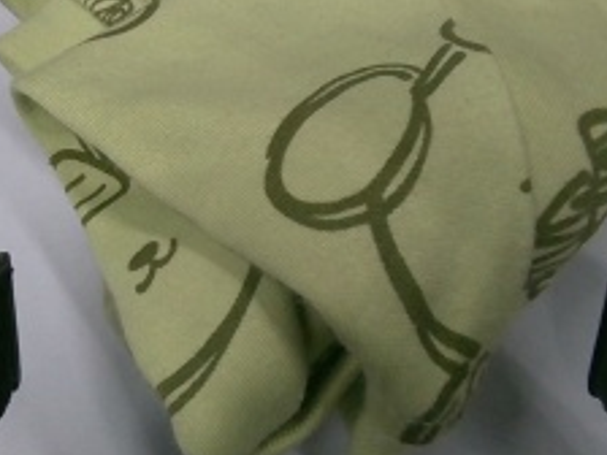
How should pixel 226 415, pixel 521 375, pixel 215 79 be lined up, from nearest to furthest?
pixel 226 415, pixel 215 79, pixel 521 375

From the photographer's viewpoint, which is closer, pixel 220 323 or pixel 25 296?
pixel 220 323

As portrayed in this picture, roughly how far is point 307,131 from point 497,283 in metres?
0.032

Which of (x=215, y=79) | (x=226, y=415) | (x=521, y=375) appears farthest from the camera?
(x=521, y=375)

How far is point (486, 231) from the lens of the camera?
0.077m

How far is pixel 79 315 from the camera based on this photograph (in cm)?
12.4

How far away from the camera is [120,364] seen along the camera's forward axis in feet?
0.390

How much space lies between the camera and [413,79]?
88 mm

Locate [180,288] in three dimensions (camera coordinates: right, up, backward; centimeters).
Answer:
(-1.7, -0.8, -8.0)

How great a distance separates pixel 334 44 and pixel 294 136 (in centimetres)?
2.7

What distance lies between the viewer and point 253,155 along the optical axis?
0.081m

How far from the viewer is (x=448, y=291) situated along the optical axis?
0.073 meters

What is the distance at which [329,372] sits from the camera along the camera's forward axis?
0.083 m

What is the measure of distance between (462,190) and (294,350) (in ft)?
0.097

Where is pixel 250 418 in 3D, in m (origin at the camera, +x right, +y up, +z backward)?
(-0.007, -0.024, -0.075)

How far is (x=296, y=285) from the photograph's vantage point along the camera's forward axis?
70 millimetres

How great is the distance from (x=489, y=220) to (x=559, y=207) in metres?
0.013

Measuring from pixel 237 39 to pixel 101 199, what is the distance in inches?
1.46

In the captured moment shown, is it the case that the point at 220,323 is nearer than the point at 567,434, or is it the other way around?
the point at 220,323

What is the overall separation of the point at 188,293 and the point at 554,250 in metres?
0.051

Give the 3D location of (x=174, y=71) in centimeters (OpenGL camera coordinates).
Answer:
(-2.2, 2.6, -9.7)

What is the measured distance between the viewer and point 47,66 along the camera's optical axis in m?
0.100
